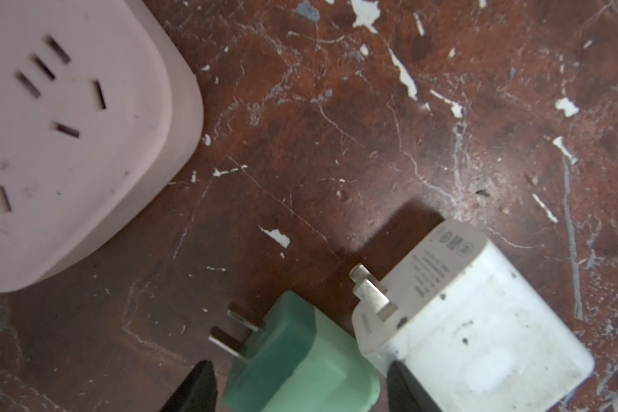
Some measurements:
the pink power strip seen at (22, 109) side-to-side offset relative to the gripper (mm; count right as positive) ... -77
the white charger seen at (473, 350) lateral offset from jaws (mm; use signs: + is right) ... 54
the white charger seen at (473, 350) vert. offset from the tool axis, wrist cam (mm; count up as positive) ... 9
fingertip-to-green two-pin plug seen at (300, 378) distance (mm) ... 9
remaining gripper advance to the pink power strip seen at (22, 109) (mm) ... 25
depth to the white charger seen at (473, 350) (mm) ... 94
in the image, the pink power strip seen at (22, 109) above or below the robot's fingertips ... above
